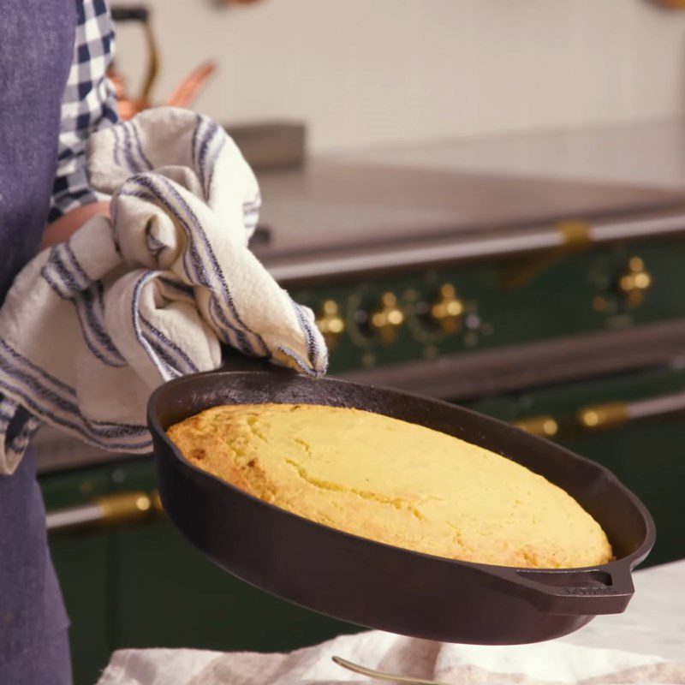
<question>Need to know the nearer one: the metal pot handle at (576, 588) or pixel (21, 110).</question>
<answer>The metal pot handle at (576, 588).</answer>
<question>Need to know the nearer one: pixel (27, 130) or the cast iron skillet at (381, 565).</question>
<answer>The cast iron skillet at (381, 565).</answer>
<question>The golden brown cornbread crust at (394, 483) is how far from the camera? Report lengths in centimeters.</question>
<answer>Roughly 112.2 centimeters.</answer>
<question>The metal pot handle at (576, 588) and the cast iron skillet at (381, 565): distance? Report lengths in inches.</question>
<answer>~4.3 inches</answer>
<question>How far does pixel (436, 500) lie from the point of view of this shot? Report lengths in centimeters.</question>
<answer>111.2 centimeters.</answer>
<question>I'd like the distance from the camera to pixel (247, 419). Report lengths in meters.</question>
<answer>Its depth is about 1.187 meters.</answer>
